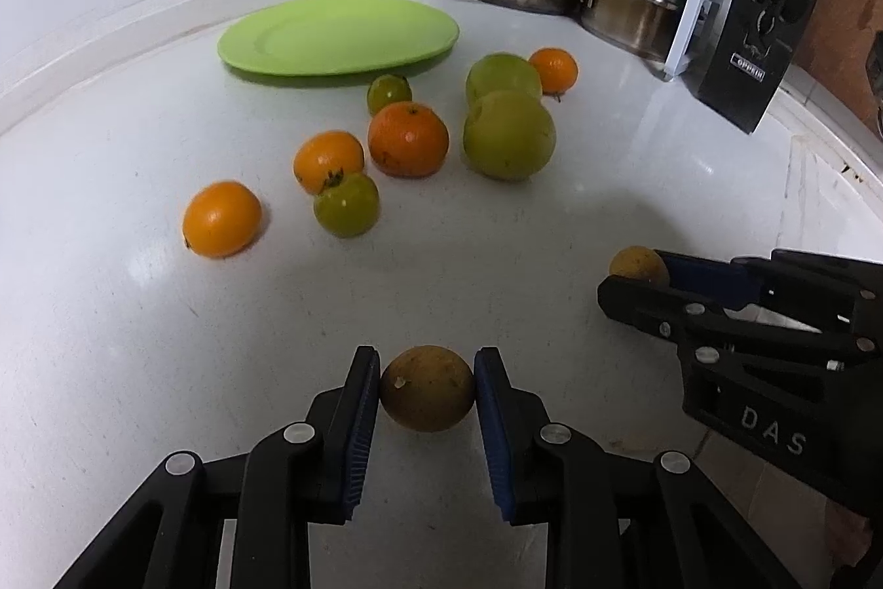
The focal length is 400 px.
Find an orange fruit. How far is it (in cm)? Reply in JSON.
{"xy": [407, 135], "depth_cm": 19.1}
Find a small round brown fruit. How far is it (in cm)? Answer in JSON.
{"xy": [429, 386], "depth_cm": 10.7}
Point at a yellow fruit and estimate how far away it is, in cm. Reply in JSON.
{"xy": [221, 217], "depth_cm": 15.3}
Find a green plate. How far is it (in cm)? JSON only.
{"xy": [323, 34], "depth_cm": 33.8}
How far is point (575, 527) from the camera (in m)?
0.050
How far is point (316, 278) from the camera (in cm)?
16.9
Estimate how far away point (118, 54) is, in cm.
31.4
